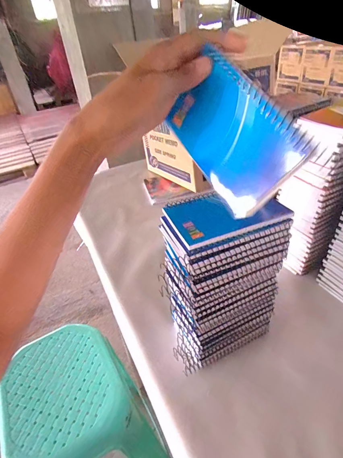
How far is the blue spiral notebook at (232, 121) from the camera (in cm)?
24.7
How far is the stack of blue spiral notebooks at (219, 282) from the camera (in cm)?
39.6
